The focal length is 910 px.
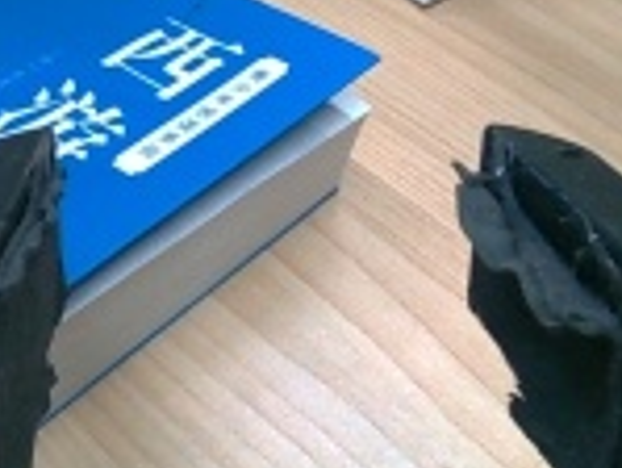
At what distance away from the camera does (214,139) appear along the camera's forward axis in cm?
18.2

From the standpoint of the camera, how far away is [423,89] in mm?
268

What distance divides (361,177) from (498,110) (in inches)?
2.10

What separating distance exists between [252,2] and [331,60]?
0.03 m

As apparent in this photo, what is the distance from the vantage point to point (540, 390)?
90mm

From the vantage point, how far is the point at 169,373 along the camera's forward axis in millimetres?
195

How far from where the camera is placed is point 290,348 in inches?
8.07

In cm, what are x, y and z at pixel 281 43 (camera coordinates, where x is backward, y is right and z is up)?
(-20.2, -0.7, 4.3)

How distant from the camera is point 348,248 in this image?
0.741ft

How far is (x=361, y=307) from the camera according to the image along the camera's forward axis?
0.22 metres

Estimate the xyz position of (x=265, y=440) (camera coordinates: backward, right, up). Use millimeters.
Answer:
(-190, -10, -42)

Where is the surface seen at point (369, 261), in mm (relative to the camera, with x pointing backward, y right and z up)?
(-225, 13, -6)

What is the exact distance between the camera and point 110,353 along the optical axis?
18.6 cm

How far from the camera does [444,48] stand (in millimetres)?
283

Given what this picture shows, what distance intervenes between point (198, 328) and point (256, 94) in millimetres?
53
